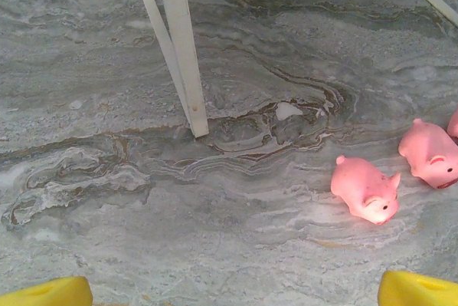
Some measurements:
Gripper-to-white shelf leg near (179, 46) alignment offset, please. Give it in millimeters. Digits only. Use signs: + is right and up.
-30, 65
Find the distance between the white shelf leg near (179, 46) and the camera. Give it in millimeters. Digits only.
168
